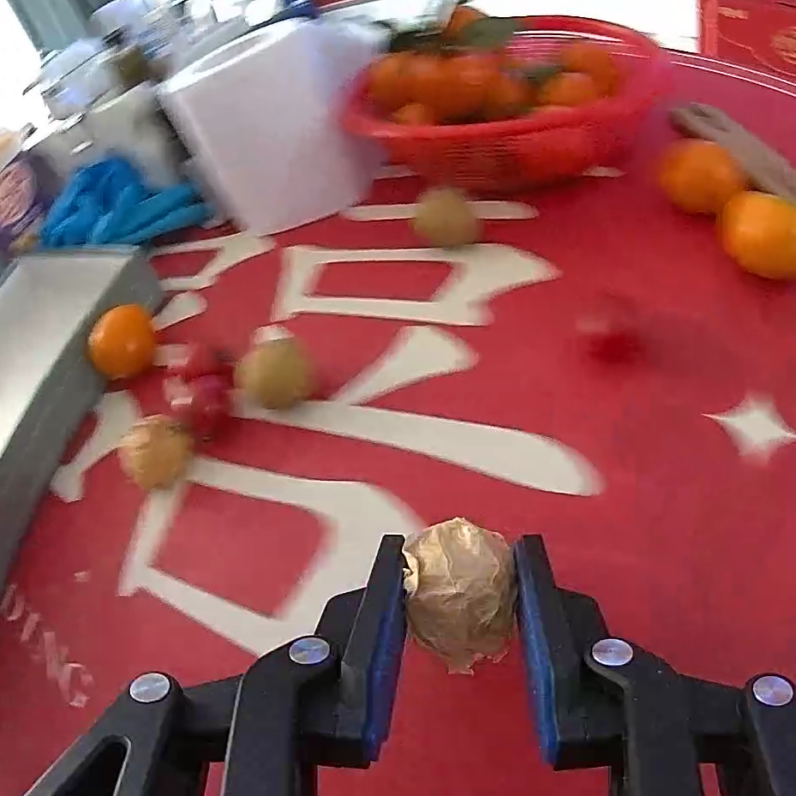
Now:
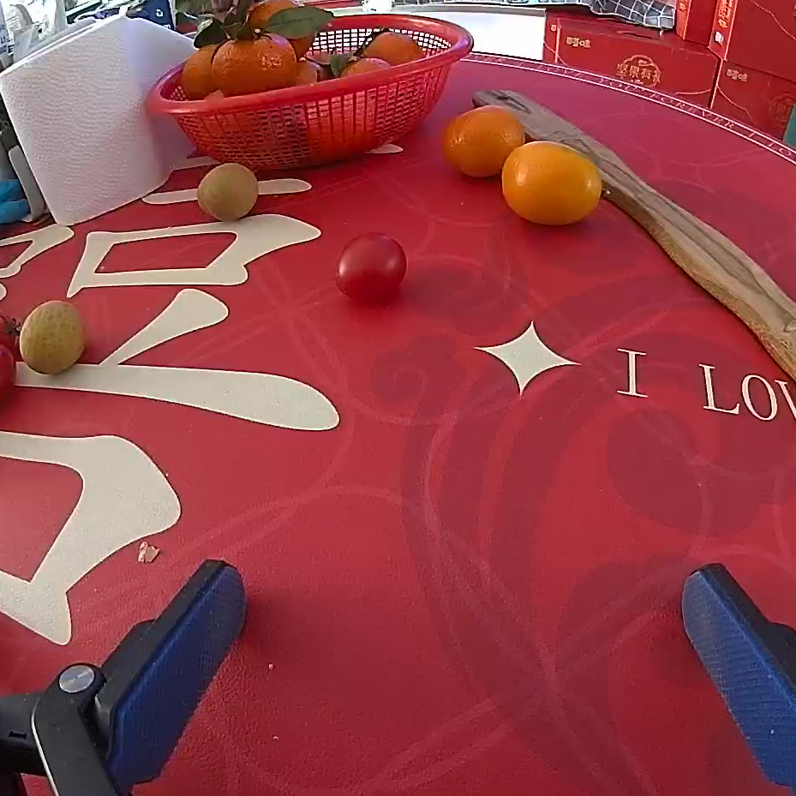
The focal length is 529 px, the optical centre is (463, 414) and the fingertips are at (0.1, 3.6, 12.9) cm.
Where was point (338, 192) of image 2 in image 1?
[552, 220]
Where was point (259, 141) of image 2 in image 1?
[469, 164]
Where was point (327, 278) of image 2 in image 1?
[563, 328]
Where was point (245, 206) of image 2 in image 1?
[463, 235]
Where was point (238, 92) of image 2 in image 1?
[447, 117]
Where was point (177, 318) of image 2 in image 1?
[410, 358]
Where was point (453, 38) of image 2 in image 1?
[650, 52]
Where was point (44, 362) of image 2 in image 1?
[271, 399]
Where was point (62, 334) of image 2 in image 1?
[290, 374]
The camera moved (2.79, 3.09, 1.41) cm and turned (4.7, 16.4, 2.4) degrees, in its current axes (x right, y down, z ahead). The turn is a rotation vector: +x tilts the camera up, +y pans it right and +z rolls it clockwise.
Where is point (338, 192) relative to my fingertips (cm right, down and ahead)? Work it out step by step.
Same point in image 1: (552, 220)
Lens distortion: too large to triangulate
Depth ≈ 21.2 cm
Right of the camera ≈ -5.5 cm
Down from the camera ≈ -9.7 cm
From the fingertips = (right, down, depth) - fingertips = (-5.5, -9.7, 21.2) - (0.1, 3.6, 12.9) = (-5.6, -13.3, 8.3) cm
Between the fingers? no
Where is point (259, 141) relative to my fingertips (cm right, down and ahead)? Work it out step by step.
Same point in image 1: (469, 164)
Lens distortion: too large to triangulate
Depth ≈ 19.9 cm
Right of the camera ≈ -9.0 cm
Down from the camera ≈ -12.1 cm
From the fingertips = (right, down, depth) - fingertips = (-9.0, -12.1, 19.9) - (0.1, 3.6, 12.9) = (-9.1, -15.7, 7.0) cm
Between the fingers? no
